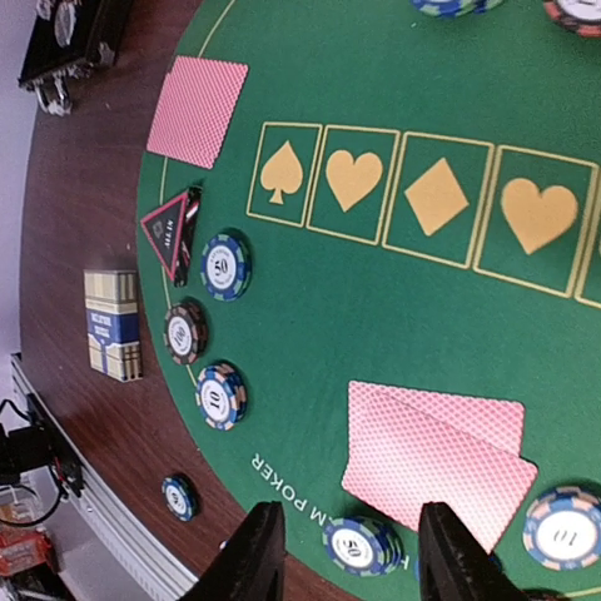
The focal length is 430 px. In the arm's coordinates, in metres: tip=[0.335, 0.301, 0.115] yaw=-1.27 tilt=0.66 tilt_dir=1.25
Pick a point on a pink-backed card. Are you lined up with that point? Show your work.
Pink-backed card: at (200, 93)
Going straight down, the gripper lands at: (475, 406)
Offset right in the picture ~ -0.176 m
Offset up in the picture ~ 0.189 m
Picture right, in the arm's axes = (cos(yaw), sin(yaw)) = (cos(-1.27), sin(-1.27)) = (0.296, -0.955)
Picture up, in the arm's axes = (-sin(yaw), cos(yaw)) = (0.955, 0.296)
Move = offset right * picture right + offset up * picture up = -0.176 * (0.296, -0.955) + 0.189 * (0.955, 0.296) = (0.128, 0.224) m
Goal = tip + move = (0.335, 0.301) + (0.128, 0.224) = (0.463, 0.525) m
Length of the move = sqrt(0.128**2 + 0.224**2) = 0.258 m
Lined up (within 0.02 m)? 0.258 >= 0.02, so no
